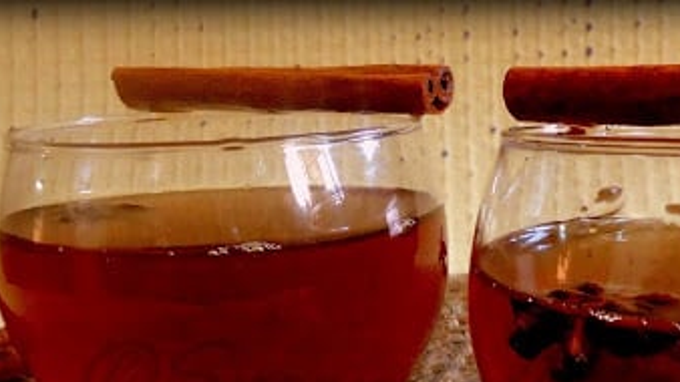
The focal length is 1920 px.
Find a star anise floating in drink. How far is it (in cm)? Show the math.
Pixel: (588, 328)
Endpoints: (512, 332), (670, 330)
Apparent span = sqrt((670 - 512)**2 + (332 - 330)**2) = 158 px
Physical span ~ 2.1 cm
Distance = focal length * physical span / apparent span = 1920 * 2.1 / 158 = 25.5 cm
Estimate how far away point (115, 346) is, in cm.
29.5
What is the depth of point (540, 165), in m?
0.271
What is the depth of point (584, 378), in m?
0.259
